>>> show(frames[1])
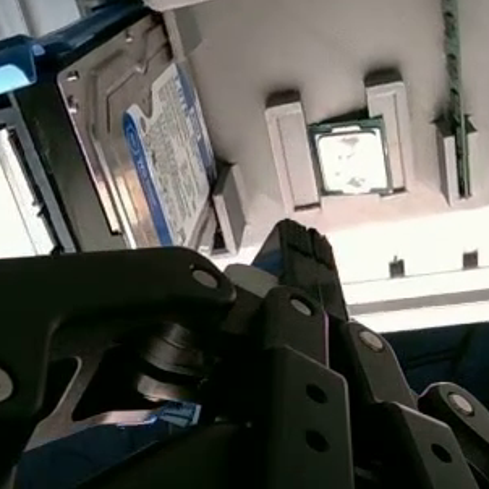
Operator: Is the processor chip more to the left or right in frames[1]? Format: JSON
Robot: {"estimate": "right"}
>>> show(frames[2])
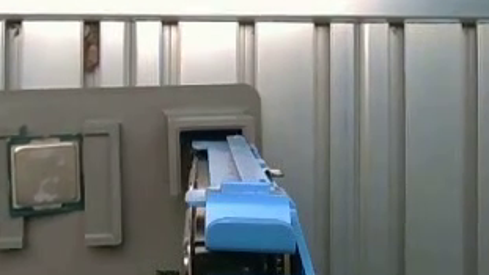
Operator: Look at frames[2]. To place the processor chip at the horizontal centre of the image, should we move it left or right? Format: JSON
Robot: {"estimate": "right"}
